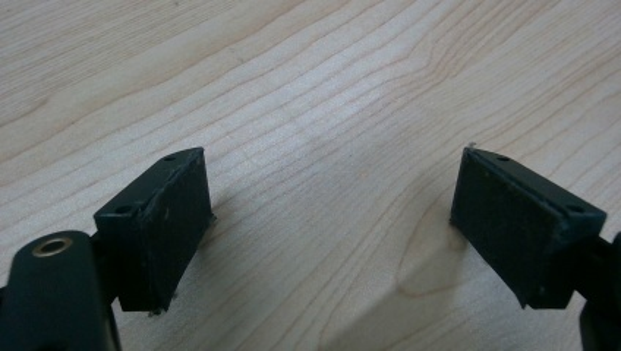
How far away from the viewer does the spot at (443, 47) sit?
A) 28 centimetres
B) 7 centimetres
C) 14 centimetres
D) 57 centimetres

C) 14 centimetres

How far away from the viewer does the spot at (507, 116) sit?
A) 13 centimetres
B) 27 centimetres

A) 13 centimetres

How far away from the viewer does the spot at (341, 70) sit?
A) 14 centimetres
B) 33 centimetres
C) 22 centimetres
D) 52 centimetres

A) 14 centimetres

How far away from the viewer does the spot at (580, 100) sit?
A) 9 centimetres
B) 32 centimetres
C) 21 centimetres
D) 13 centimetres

D) 13 centimetres

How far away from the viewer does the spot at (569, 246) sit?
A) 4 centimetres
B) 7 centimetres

B) 7 centimetres

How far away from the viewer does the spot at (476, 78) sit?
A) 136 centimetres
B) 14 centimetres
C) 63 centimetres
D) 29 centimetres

B) 14 centimetres

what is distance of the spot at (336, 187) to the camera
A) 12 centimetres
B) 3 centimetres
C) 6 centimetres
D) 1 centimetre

A) 12 centimetres

